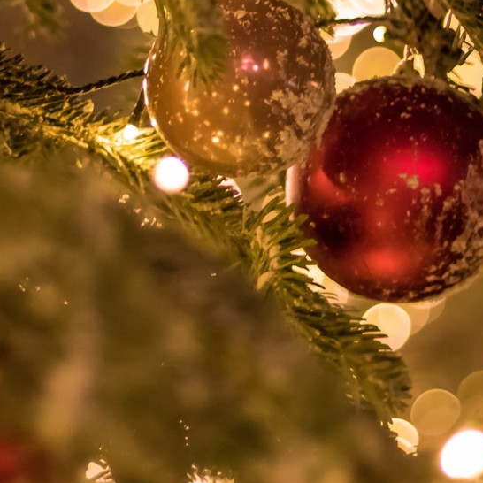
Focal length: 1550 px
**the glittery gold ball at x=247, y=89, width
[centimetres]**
7 centimetres

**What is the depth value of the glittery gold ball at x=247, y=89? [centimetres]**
55 centimetres

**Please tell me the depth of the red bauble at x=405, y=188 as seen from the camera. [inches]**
22 inches

